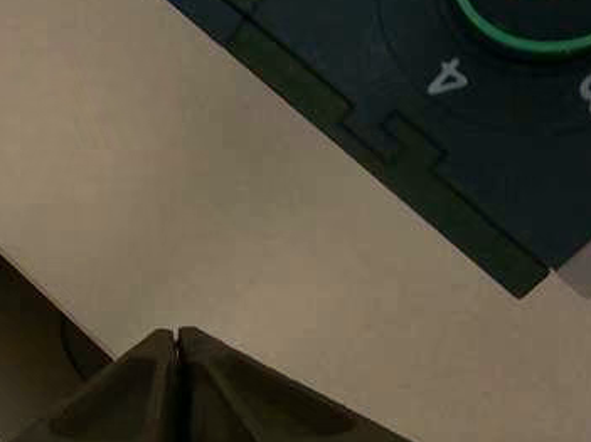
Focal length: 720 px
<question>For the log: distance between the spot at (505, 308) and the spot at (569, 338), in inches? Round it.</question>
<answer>1 in.</answer>
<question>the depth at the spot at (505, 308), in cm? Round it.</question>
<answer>28 cm.</answer>
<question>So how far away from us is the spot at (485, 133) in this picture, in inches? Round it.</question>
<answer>7 in.</answer>
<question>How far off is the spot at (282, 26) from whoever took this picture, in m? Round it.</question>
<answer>0.19 m.</answer>
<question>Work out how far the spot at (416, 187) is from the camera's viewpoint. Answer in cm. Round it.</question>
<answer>19 cm.</answer>
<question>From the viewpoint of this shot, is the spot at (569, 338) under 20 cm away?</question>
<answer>No.</answer>
